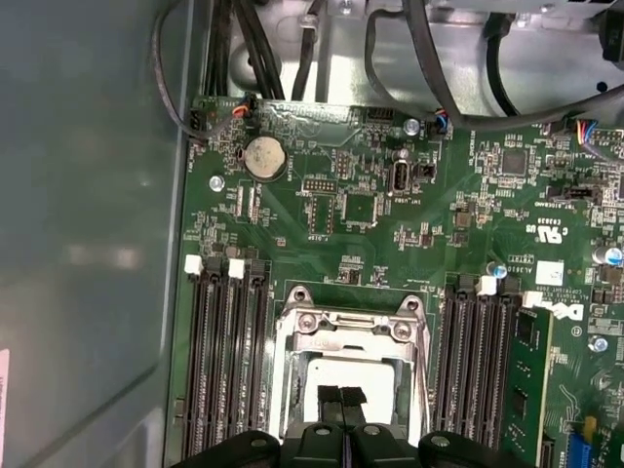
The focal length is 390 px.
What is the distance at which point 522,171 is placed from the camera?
0.619 ft

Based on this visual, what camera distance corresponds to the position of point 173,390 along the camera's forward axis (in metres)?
0.19

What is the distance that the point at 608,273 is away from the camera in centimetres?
18.4

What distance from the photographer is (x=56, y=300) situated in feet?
0.36

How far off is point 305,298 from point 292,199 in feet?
0.16

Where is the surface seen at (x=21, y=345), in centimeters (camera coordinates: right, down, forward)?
(-7.5, 2.7, 9.8)

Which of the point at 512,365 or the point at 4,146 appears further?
the point at 512,365

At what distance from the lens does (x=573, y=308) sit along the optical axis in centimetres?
18.9

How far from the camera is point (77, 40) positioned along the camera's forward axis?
0.359 ft

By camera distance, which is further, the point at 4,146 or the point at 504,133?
the point at 504,133

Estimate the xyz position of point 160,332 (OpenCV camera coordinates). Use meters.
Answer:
(-0.073, 0.045, 0.185)

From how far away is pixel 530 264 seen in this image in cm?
18.9

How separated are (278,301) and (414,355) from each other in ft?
0.23

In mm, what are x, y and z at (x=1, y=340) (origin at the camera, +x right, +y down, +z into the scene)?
(-75, 24, 92)

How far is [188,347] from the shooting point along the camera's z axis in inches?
7.62

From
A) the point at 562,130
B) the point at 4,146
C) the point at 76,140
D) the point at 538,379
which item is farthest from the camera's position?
the point at 562,130

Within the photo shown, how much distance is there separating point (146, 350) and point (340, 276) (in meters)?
0.10

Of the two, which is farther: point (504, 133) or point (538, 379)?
point (504, 133)

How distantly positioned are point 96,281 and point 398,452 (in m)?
0.11

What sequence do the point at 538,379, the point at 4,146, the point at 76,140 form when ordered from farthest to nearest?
1. the point at 538,379
2. the point at 76,140
3. the point at 4,146

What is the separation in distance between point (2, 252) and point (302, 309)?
0.12 metres

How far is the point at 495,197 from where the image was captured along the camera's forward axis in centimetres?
18.9

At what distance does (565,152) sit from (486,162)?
3.9 cm
